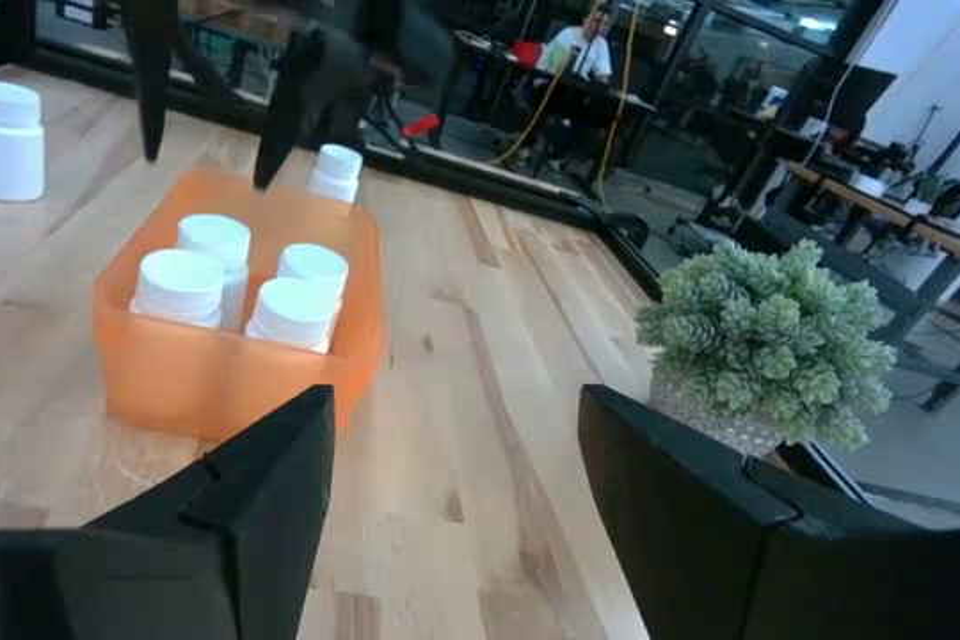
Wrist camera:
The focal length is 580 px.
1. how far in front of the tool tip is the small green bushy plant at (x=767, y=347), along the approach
I'd say 8.5 in.
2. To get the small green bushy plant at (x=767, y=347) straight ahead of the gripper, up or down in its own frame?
It's down in the gripper's frame.
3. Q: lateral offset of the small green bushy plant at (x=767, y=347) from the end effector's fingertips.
Close to 7.7 in to the right.
